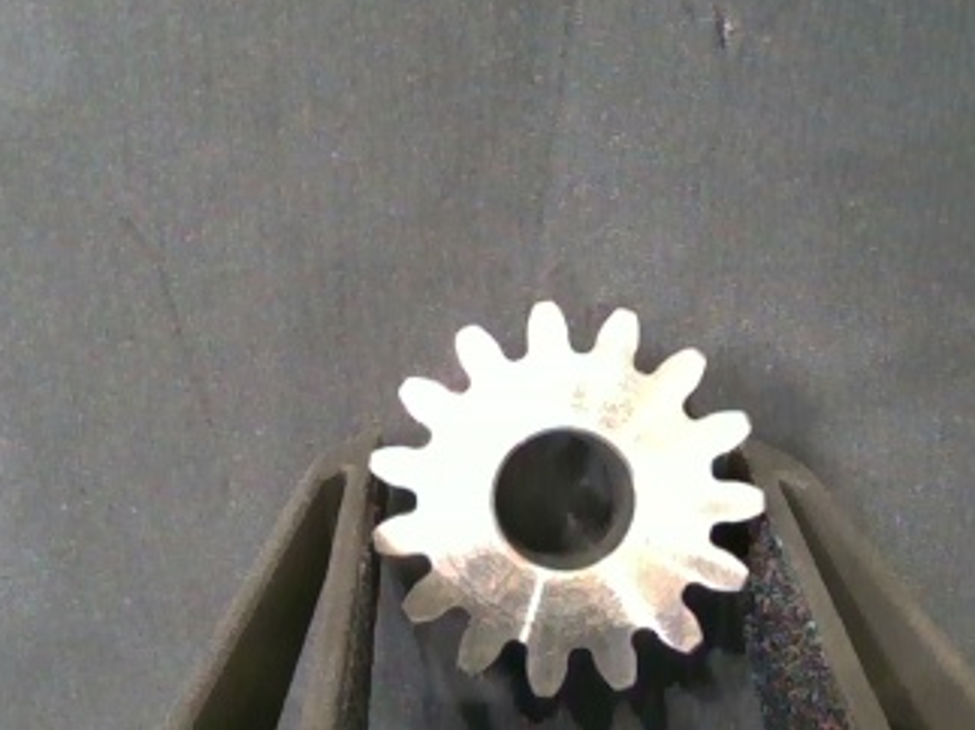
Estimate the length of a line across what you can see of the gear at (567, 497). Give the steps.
Physical size: about 3.8 cm
Endpoints: (416, 504), (757, 490)
Size in the image = sqrt((757 - 416)^2 + (504 - 490)^2) = 341 px
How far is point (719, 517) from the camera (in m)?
0.11
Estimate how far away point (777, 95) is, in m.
0.13
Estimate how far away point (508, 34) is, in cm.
12.8
